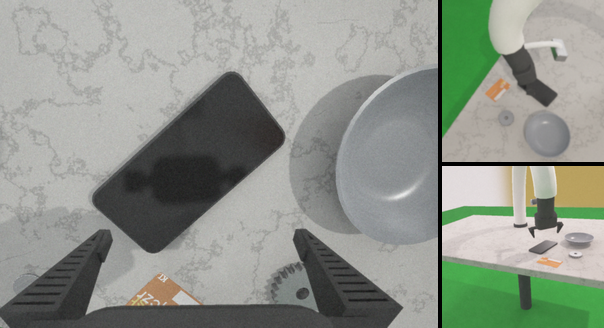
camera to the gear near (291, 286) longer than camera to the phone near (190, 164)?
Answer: Yes
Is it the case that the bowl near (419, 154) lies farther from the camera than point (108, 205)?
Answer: Yes
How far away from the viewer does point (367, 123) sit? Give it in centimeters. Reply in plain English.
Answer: Relative to the camera, point (367, 123) sits at a depth of 19.6 centimeters.
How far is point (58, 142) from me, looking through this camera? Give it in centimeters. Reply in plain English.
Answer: Along the camera's viewing axis, point (58, 142) is 16.9 centimeters out.
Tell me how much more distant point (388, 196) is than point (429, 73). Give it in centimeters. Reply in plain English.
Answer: The additional distance from the camera to point (388, 196), beyond point (429, 73), is 4.2 centimeters.
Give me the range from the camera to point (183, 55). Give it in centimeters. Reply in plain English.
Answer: Point (183, 55) sits 16.9 centimeters from the camera.
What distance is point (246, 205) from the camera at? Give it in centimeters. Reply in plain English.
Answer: The z-distance from the camera to point (246, 205) is 20.2 centimeters.
